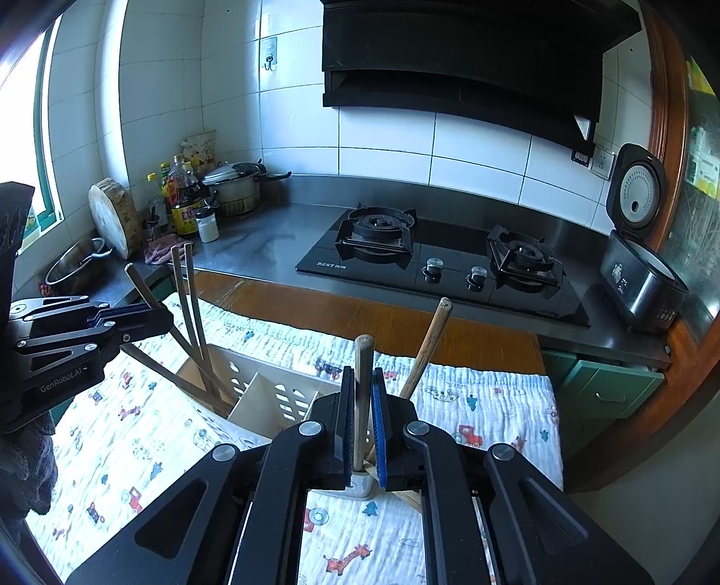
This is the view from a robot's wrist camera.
Query: Distance from the white utensil holder at (269, 396) to pixel (371, 258) in metres?
Result: Roughly 0.501 m.
Query: What's the distance from my viewpoint to the white utensil holder at (269, 396) in metres?
Result: Roughly 0.260 m.
Query: Please give distance of pixel (270, 361) from pixel (391, 355). Use metres.
Result: Roughly 0.192 m.
Query: Check which of pixel (371, 258) and pixel (391, 355) is farther from the camera.
Result: Pixel (371, 258).
Query: Is pixel (558, 430) nearer the camera than pixel (511, 348) is?
Result: Yes.
